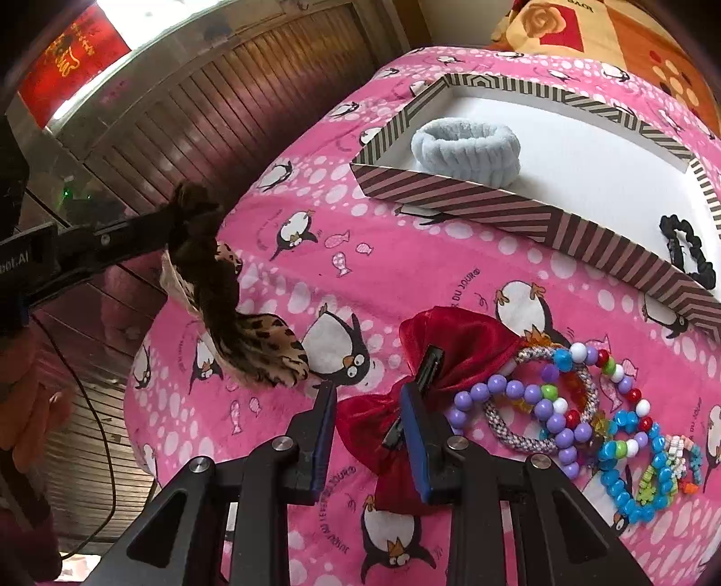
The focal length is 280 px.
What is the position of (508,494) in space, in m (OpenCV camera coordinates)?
(0.043, 0.052, 0.062)

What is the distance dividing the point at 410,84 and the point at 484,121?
236mm

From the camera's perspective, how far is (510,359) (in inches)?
4.65

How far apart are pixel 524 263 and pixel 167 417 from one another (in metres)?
0.310

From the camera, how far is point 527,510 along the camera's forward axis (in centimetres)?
5.3

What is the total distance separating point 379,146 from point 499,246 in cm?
13.1

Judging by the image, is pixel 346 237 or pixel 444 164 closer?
pixel 444 164

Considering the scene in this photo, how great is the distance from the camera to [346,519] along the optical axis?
0.125 meters

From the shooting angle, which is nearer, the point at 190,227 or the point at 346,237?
the point at 190,227

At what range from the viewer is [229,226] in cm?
27.8

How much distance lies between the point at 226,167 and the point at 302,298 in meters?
0.344

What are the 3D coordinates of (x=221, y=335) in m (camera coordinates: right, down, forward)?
(-0.079, 0.009, 0.142)

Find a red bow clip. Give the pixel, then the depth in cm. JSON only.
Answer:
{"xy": [451, 346], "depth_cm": 12.5}

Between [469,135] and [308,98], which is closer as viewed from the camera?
[469,135]

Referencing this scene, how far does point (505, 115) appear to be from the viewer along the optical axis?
0.213 metres

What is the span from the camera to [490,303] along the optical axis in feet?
0.490

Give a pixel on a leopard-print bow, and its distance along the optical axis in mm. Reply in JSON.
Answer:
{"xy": [265, 342], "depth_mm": 146}

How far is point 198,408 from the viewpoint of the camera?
18.8 cm

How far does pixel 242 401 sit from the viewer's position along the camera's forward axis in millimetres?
178
